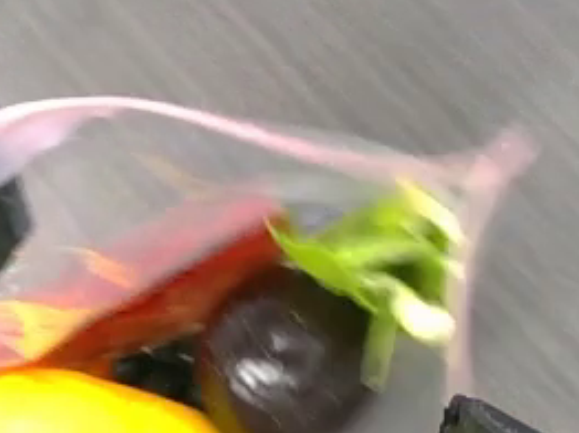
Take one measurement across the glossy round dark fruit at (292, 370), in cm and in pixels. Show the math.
Real size ≈ 5.8 cm
Opposite edges: (216, 315), (354, 414)
Apparent size = sqrt((354 - 216)^2 + (414 - 315)^2) = 170 px
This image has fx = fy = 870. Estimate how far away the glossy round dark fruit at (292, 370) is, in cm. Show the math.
Distance from the camera = focal length * real size / apparent size = 870 * 5.8 / 170 = 29.7 cm
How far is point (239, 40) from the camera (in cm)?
51.0
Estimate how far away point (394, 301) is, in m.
0.251
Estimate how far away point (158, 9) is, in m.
0.526
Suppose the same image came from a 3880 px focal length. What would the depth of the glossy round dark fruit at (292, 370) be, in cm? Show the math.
Distance from the camera = focal length * real size / apparent size = 3880 * 5.8 / 170 = 132.4 cm
